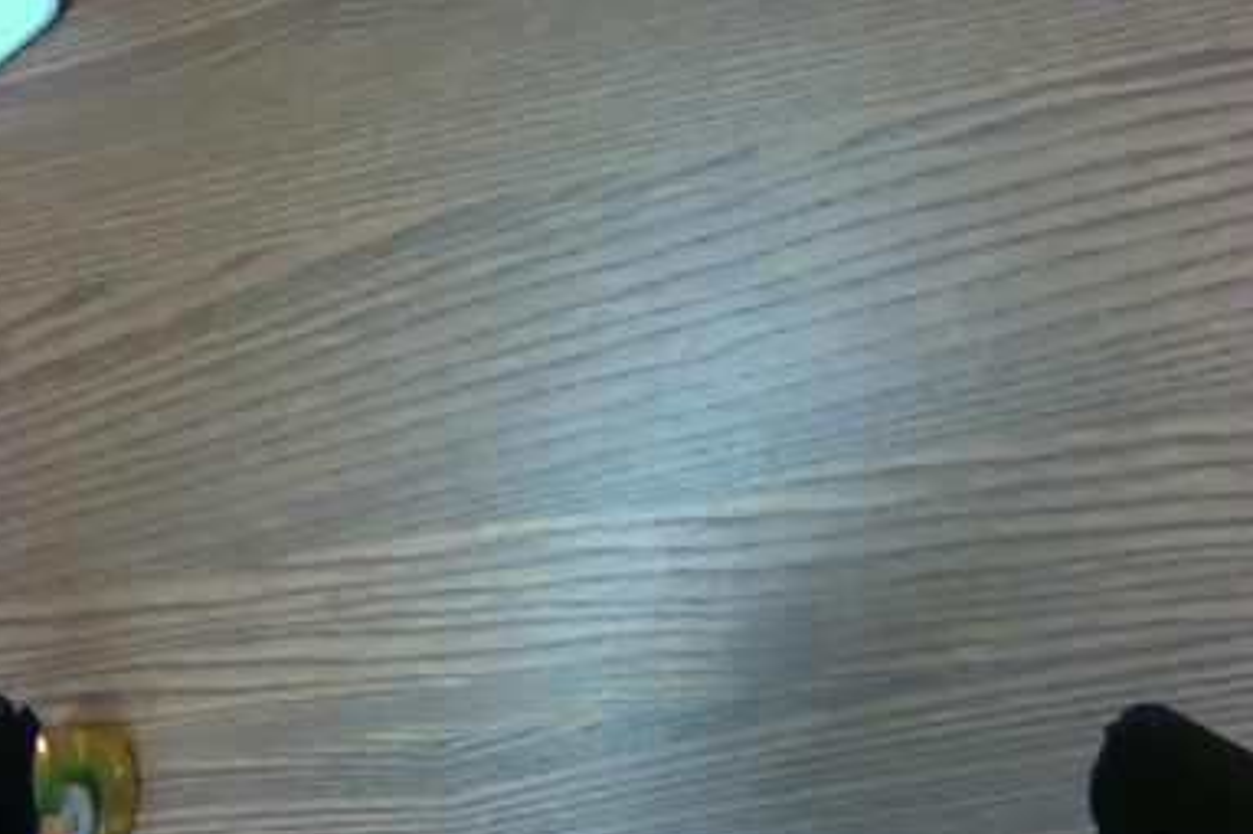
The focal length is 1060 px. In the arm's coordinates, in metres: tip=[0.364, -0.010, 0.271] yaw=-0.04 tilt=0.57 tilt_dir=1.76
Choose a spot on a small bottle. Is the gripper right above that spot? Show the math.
Small bottle: pixel (83, 750)
Going straight down, the gripper lands at: (713, 565)
Gap right in the image ≈ -0.224 m
Gap up in the image ≈ -0.069 m
Image right, in the arm's axes = (cos(yaw), sin(yaw)) = (cos(-0.04), sin(-0.04)) = (0.999, -0.040)
Image up, in the arm's axes = (-sin(yaw), cos(yaw)) = (0.040, 0.999)
Move = gap right × image right + gap up × image up = -0.224 × (0.999, -0.040) + (-0.069) × (0.040, 0.999) = (-0.227, -0.060) m
Target = tip + move = (0.364, -0.010) + (-0.227, -0.060) = (0.137, -0.070) m
Distance to move = √((-0.227)² + (-0.060)²) = 0.235 m
Lined up (within 0.02 m)? 0.235 ≥ 0.02, so no
